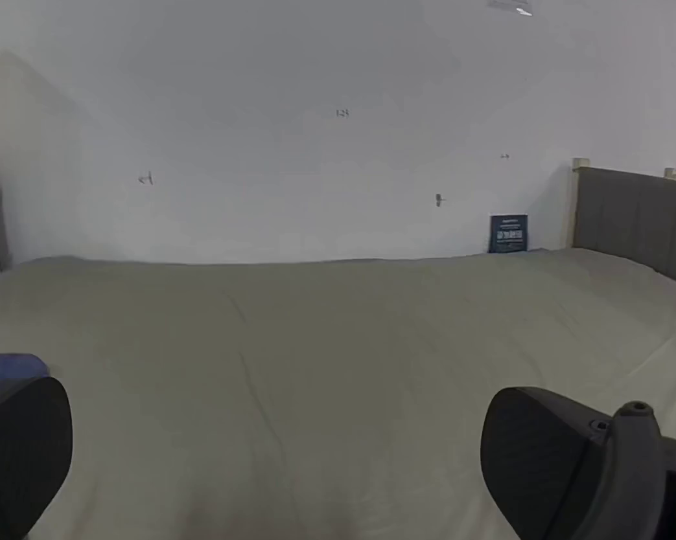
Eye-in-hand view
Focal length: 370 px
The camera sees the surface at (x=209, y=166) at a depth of 106.1 cm.
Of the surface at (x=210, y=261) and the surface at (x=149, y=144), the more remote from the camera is the surface at (x=210, y=261).
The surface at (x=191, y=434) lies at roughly 41.6 cm from the camera.
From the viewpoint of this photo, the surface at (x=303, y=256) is 120.3 cm away.
